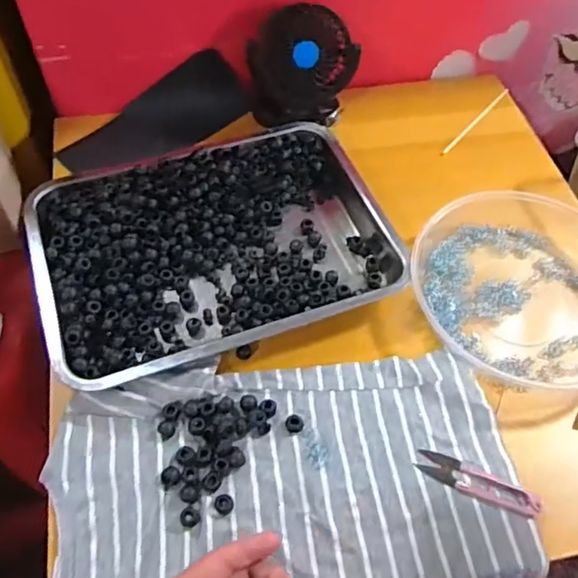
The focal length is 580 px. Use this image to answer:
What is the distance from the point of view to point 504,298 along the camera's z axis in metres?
0.580

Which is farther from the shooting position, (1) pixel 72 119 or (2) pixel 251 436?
(1) pixel 72 119

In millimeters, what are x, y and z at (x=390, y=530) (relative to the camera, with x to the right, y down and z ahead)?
(82, 194, 467)

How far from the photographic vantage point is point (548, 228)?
633 millimetres

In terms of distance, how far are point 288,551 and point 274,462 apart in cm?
7.0

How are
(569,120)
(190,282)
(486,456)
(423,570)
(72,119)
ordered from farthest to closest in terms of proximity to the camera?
1. (569,120)
2. (72,119)
3. (190,282)
4. (486,456)
5. (423,570)

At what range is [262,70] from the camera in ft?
2.182

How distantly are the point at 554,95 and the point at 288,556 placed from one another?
2.564 feet

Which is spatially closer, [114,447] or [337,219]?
[114,447]

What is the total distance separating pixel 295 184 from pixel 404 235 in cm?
14.2

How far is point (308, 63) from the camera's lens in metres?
0.654

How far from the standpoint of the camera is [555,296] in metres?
0.598

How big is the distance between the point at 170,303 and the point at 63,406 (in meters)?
0.134

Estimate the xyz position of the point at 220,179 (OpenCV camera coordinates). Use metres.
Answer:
(-0.074, -0.118, 0.629)

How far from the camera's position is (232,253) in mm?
609

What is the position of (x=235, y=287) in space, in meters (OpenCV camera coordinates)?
(-0.054, -0.002, 0.580)

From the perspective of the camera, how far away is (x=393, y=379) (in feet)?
1.758

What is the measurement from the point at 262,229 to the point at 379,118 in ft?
0.839

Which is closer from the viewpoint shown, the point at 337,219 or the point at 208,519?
the point at 208,519

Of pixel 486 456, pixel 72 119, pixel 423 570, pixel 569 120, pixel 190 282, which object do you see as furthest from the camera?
pixel 569 120

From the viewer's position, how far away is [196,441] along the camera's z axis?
1.630 feet

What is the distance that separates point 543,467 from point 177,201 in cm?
80.5

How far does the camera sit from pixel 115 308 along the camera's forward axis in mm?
552
